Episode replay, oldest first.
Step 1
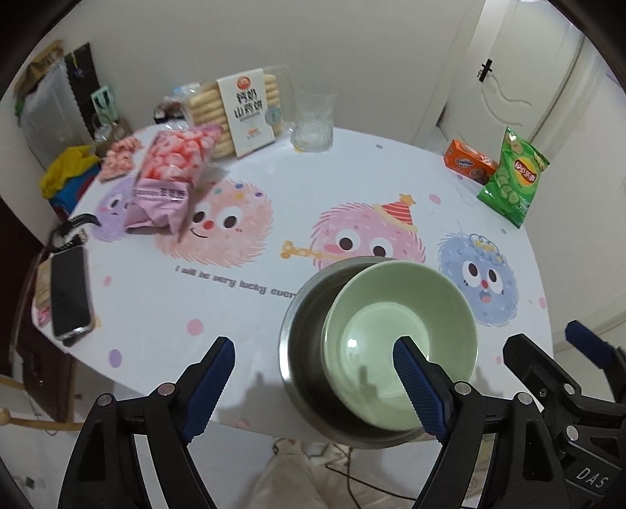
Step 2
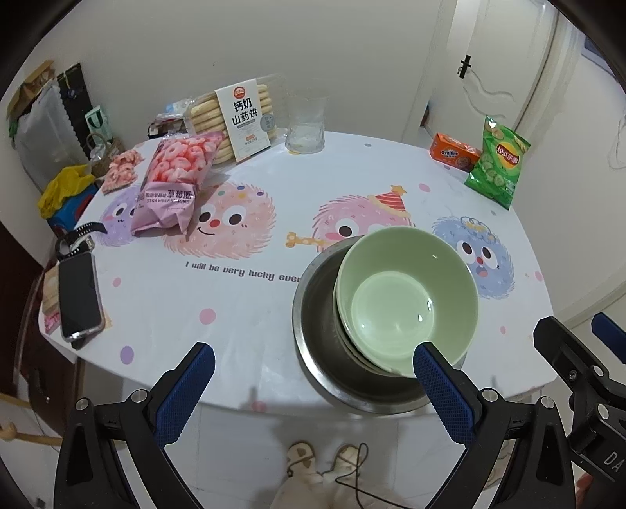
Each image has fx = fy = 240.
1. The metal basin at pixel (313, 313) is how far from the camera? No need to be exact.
The range from the camera to the metal basin at pixel (313, 313) is 9 inches.
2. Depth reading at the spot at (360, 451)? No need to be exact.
Seen from the camera, the spot at (360, 451) lies at a depth of 29 inches.
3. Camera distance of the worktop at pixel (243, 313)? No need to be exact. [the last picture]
The camera is separated from the worktop at pixel (243, 313) by 11 inches.
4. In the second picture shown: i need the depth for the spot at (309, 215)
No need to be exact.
The z-distance from the camera to the spot at (309, 215) is 14 inches.
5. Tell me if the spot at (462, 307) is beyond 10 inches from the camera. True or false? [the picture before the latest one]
False
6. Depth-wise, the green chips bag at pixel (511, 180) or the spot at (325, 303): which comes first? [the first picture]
The nearer to the camera, of the green chips bag at pixel (511, 180) and the spot at (325, 303), is the spot at (325, 303).
